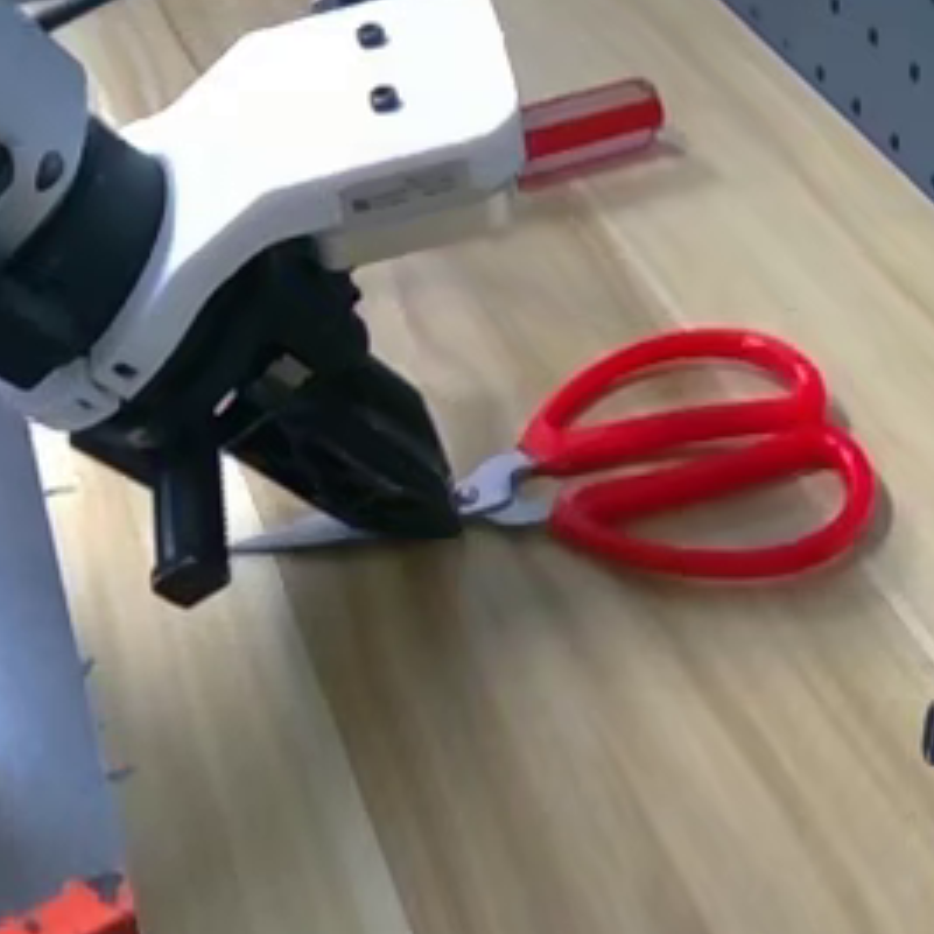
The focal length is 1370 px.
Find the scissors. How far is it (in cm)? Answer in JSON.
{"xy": [694, 453], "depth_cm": 35.8}
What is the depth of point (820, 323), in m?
0.380
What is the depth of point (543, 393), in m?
0.376
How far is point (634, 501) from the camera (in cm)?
34.5
